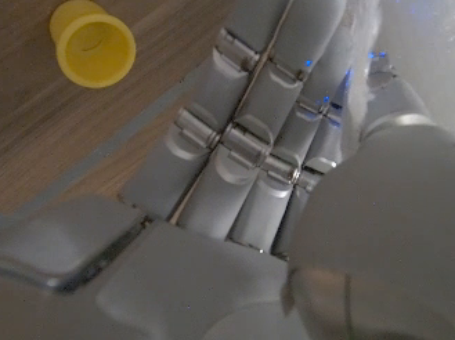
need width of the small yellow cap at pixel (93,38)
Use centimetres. 5.1 cm
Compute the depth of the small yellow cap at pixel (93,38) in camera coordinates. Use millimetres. 250 mm
